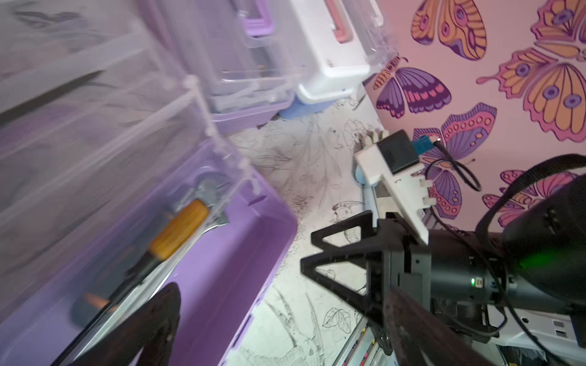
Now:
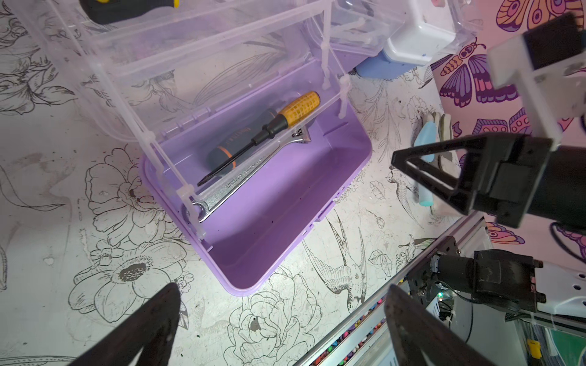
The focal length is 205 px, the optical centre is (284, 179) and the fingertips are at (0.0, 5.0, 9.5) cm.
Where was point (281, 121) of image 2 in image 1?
[149, 261]
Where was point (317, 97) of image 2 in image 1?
[202, 206]
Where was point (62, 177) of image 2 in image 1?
out of view
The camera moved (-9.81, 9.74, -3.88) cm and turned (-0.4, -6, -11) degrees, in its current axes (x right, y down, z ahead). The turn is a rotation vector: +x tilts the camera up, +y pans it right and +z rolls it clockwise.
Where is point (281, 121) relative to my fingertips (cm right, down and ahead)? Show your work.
In image 1: (149, 261)
Lens distortion: small
Without the rotation = (149, 261) rotated by (0.4, 6, 11) degrees = (166, 231)
Shift in x = 166 - 281 = -115 px
Pixels from centre = 166 - 284 = -118 px
Depth = (focal length × move right - pixels from centre × move ahead) / shift = (205 × (-9.81) - (-118) × (-3.88)) / (-115) = (-2011.05 - 457.84) / (-115) = -2468.89 / (-115) = 21.5 cm
Right of the camera ≈ -0.3 cm
Down from the camera ≈ -5.7 cm
From the fingertips = (right, down, depth) - fingertips = (-0.3, -5.7, 21.5) - (0.0, 5.0, 9.5) = (-0.3, -10.7, 12.0) cm
Between the fingers? no
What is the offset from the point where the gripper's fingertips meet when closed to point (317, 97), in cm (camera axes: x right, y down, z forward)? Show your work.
In image 1: (202, 206)
Lens distortion: small
Without the rotation = (202, 206) rotated by (0.4, 6, 11) degrees = (223, 190)
Shift in x = 223 - 317 = -94 px
Pixels from centre = 223 - 284 = -61 px
Depth = (focal length × move right - pixels from centre × move ahead) / shift = (205 × (-9.81) - (-61) × (-3.88)) / (-94) = (-2011.05 - 236.68) / (-94) = -2247.73 / (-94) = 23.9 cm
Right of the camera ≈ 3.9 cm
Down from the camera ≈ -9.0 cm
From the fingertips = (right, down, depth) - fingertips = (3.9, -9.0, 23.9) - (0.0, 5.0, 9.5) = (3.9, -14.0, 14.4) cm
Between the fingers? no
